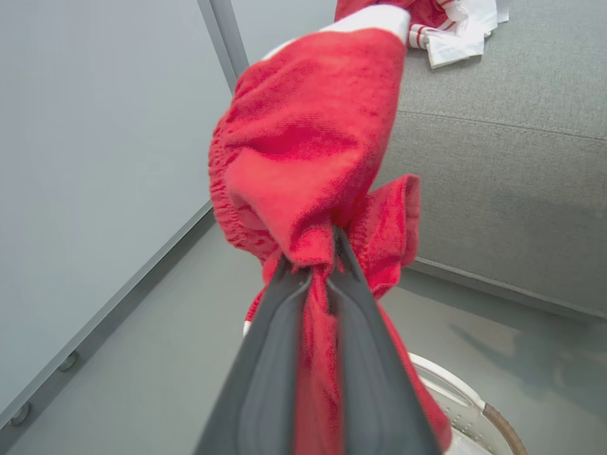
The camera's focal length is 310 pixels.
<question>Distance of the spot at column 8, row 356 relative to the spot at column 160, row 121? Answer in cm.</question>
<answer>43.6</answer>
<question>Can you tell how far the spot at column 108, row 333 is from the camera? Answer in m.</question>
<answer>0.587</answer>
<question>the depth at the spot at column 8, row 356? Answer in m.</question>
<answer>0.446</answer>
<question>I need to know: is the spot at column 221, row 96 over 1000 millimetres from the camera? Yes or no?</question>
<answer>No.</answer>
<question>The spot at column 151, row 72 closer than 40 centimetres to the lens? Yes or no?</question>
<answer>No.</answer>
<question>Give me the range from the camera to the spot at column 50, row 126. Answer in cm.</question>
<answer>40.5</answer>
